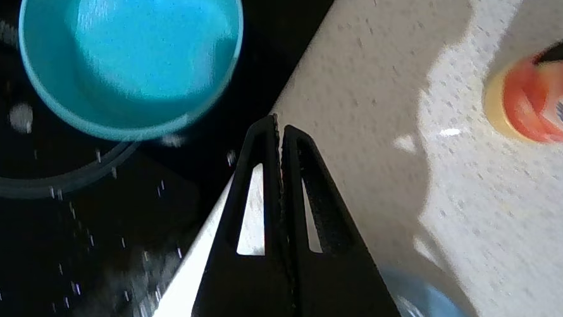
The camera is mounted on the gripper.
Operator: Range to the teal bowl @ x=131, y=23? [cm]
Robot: about 22.9cm
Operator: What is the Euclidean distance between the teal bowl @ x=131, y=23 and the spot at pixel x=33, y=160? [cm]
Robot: about 10.4cm
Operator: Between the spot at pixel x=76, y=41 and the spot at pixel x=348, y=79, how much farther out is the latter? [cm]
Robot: about 4.5cm
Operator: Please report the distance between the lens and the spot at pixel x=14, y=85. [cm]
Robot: about 23.7cm
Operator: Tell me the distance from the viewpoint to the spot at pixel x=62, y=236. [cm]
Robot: about 24.2cm
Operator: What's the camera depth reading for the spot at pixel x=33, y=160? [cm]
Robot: about 23.9cm
